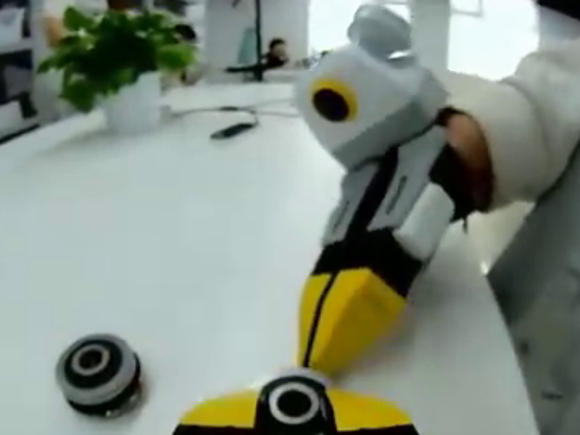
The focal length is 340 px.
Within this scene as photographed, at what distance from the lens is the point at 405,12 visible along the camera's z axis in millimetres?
4259

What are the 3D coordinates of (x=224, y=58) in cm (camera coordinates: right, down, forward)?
(-99.2, -243.7, 478.9)

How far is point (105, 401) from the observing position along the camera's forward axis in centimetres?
11.5

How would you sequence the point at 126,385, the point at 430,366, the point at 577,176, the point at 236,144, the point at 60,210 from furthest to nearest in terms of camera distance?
1. the point at 236,144
2. the point at 60,210
3. the point at 577,176
4. the point at 430,366
5. the point at 126,385

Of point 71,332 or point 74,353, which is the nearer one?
point 74,353

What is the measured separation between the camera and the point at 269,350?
166 millimetres

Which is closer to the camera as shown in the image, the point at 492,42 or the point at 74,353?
the point at 74,353

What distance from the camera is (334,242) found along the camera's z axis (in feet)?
0.607

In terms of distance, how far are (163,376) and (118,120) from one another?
2.216ft

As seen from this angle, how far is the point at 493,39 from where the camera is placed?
404.8 cm

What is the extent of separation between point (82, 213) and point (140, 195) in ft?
0.225

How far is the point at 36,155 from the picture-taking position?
1.889ft

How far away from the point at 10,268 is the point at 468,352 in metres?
0.345

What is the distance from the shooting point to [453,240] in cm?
26.4

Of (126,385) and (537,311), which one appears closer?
(126,385)

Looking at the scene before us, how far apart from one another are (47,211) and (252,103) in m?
0.751

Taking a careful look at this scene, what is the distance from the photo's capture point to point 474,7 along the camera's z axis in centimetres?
393.3

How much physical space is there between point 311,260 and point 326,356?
111 mm

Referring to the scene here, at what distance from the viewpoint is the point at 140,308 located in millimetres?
192

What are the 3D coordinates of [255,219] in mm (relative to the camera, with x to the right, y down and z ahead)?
(-30, 2, 297)

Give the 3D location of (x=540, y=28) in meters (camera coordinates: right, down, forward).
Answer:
(3.941, -3.057, 3.714)

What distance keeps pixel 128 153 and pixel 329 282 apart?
1.552ft

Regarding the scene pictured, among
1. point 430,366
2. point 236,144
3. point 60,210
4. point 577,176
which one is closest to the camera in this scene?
point 430,366
